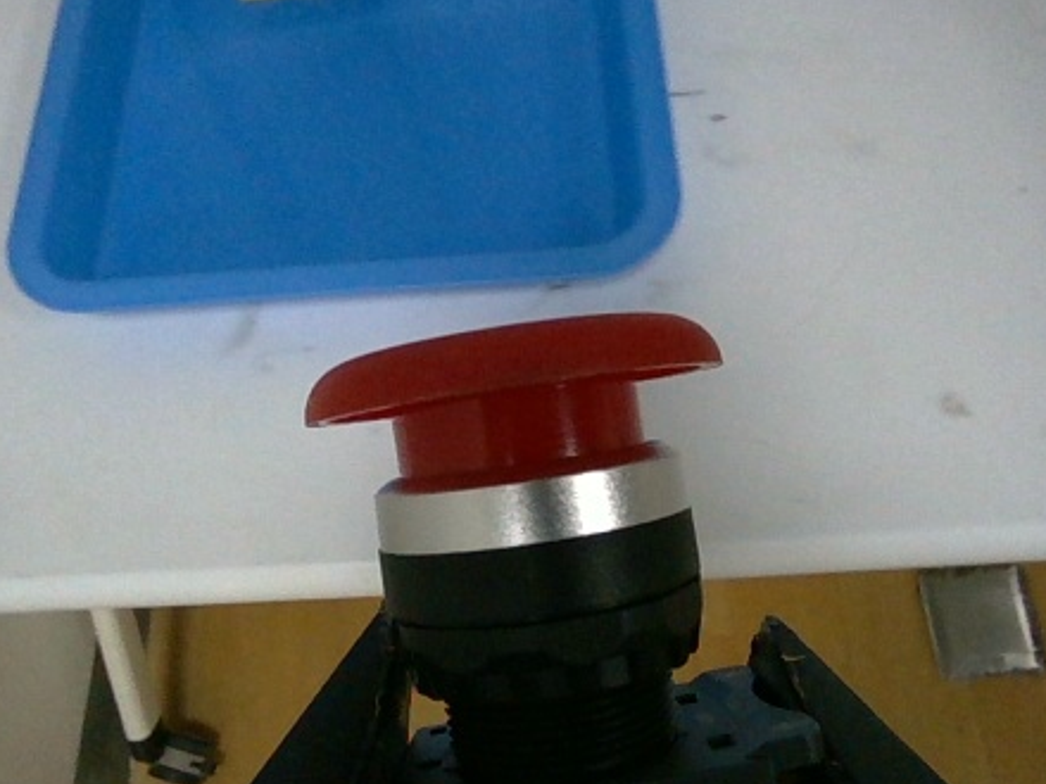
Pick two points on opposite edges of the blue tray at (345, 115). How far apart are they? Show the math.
Physical size ≈ 26.2 cm
Edge pixels: (48, 70), (662, 70)
Size in pixels = 662 - 48 = 614 px
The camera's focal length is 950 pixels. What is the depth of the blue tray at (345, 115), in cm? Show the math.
Distance from the camera = focal length * physical size / size in pixels = 950 * 26.2 / 614 = 40.5 cm
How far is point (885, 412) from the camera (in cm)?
34.5
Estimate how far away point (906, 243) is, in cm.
37.4
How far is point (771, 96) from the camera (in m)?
0.409
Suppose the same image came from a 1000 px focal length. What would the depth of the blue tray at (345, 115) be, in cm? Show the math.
Distance from the camera = focal length * physical size / size in pixels = 1000 * 26.2 / 614 = 42.7 cm
